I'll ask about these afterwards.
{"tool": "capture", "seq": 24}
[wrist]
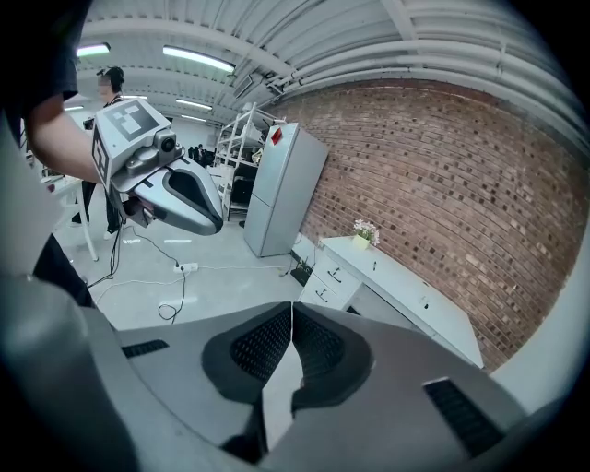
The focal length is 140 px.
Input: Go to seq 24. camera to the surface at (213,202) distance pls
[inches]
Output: 6.1 inches.
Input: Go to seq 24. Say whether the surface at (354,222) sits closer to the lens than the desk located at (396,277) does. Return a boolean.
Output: False
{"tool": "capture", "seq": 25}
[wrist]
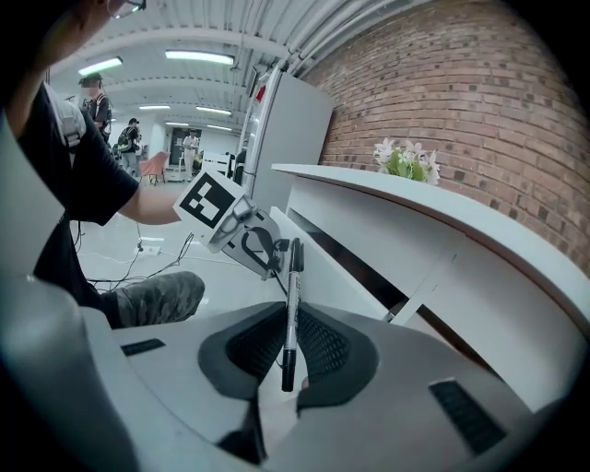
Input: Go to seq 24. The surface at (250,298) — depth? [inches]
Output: 45.6 inches.
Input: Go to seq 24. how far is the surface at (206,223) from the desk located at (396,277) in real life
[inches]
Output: 39.6 inches.
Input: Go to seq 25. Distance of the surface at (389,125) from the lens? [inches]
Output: 23.6 inches.
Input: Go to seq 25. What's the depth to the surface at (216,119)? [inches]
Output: 153.7 inches.
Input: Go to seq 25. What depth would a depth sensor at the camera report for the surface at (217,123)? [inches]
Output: 158.4 inches.
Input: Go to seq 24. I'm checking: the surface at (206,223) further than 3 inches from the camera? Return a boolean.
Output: True
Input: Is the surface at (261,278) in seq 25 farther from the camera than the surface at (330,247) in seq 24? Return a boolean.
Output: True
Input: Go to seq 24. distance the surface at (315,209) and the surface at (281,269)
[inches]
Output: 34.7 inches.
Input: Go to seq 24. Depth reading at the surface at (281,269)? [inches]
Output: 66.2 inches.
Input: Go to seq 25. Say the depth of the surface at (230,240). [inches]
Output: 8.2 inches.
